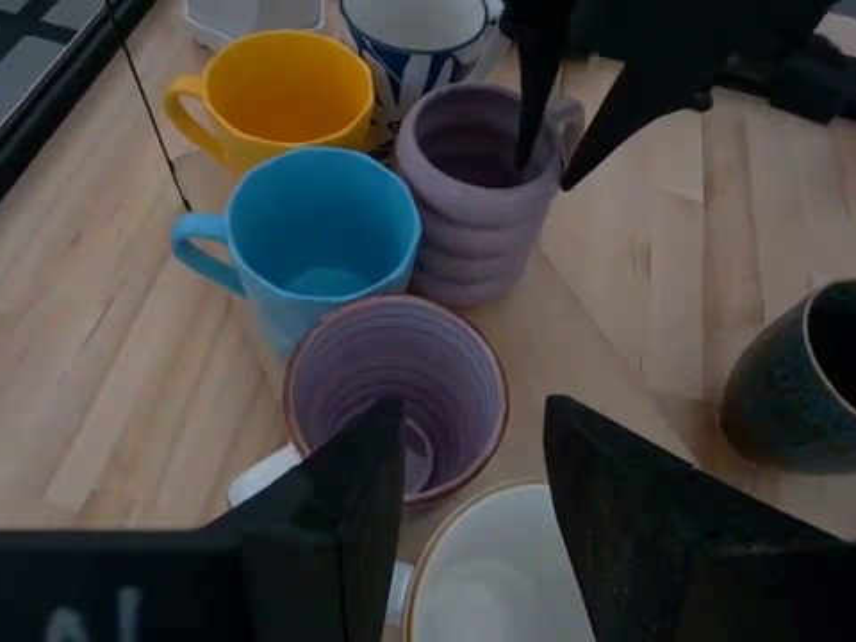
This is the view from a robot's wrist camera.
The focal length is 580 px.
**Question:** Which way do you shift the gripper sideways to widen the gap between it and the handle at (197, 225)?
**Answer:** Right.

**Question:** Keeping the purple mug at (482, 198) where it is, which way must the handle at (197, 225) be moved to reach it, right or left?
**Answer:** Right.

